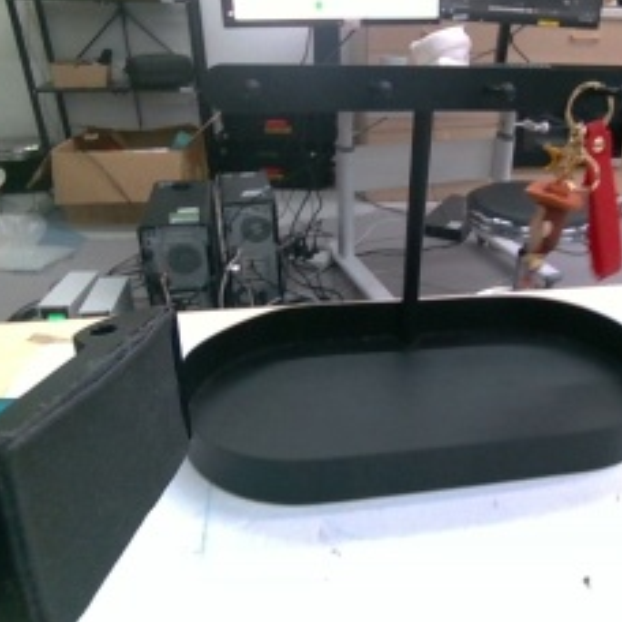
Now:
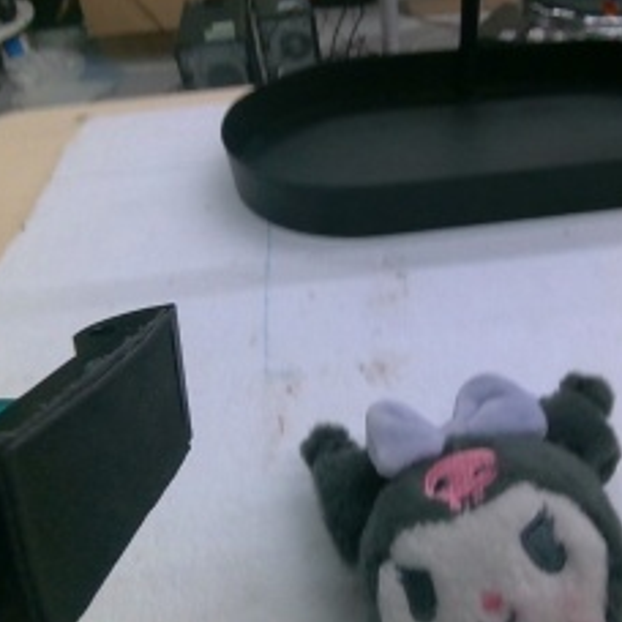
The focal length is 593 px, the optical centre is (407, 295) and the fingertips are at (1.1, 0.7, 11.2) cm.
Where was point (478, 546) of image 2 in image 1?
out of view
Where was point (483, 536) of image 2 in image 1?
out of view
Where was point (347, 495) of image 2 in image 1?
out of view
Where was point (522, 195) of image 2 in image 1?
[454, 466]
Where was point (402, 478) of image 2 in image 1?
out of view
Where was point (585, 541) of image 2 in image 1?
out of view
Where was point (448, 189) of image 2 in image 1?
[385, 463]
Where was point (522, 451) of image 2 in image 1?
out of view
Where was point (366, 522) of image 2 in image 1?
out of view
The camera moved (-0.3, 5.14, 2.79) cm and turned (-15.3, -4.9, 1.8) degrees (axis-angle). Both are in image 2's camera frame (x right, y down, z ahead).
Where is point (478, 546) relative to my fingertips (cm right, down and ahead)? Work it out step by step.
Match in image 1: out of view, so can't triangulate
Estimated depth ≈ 12.2 cm
Right of the camera = (x − centre x) × depth ÷ focal length = (478 − 407) × 12.2 ÷ 593 = 1.5 cm
Down from the camera = (y − centre y) × depth ÷ focal length = (546 − 295) × 12.2 ÷ 593 = 5.2 cm
From the fingertips = (right, down, depth) − fingertips = (1.5, 5.2, 12.2) − (1.1, 0.7, 11.2) = (0.4, 4.5, 1.0) cm
Would closing now pinch that exact spot? no
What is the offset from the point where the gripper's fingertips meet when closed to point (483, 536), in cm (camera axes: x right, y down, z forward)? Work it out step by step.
Match in image 1: out of view, so can't triangulate
Estimated depth ≈ 12.3 cm
Right of the camera = (x − centre x) × depth ÷ focal length = (483 − 407) × 12.3 ÷ 593 = 1.6 cm
Down from the camera = (y − centre y) × depth ÷ focal length = (536 − 295) × 12.3 ÷ 593 = 5.0 cm
From the fingertips = (right, down, depth) − fingertips = (1.6, 5.0, 12.3) − (1.1, 0.7, 11.2) = (0.5, 4.3, 1.1) cm
Would closing now pinch that exact spot? no
